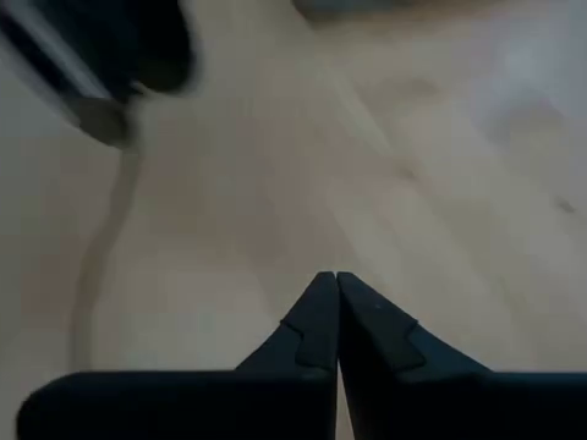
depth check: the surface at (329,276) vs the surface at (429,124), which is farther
surface at (429,124)
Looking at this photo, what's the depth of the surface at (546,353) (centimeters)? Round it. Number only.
15
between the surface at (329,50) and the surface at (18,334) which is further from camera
surface at (329,50)
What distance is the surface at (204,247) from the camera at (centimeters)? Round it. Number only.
18
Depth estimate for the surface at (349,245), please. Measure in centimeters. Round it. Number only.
17
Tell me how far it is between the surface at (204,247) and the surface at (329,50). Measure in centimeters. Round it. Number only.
14
